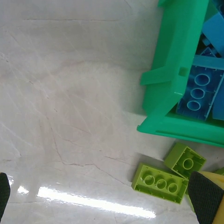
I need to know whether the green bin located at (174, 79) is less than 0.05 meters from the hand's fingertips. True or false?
false
